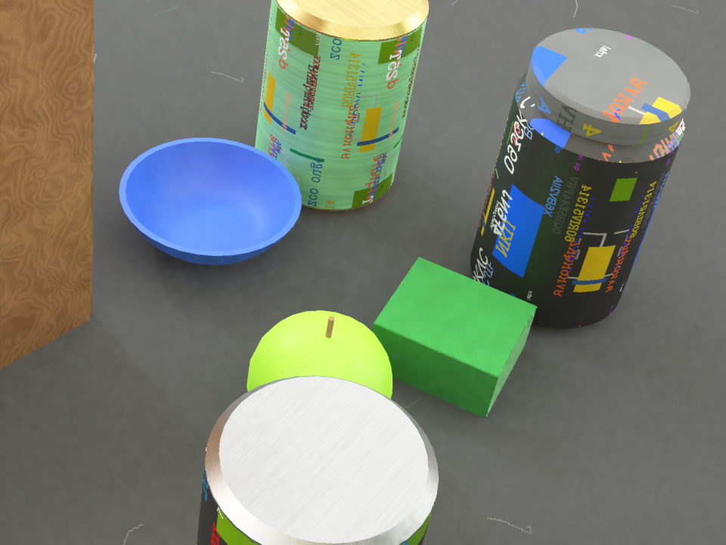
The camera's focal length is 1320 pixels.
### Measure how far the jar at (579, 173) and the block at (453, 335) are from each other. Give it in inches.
3.5in

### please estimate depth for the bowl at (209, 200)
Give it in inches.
25.8in

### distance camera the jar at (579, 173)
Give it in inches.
22.1in

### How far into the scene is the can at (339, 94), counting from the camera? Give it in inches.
24.2in

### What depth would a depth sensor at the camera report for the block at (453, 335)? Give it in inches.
22.7in

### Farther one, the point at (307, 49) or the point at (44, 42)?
the point at (307, 49)

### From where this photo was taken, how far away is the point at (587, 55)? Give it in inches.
22.6in

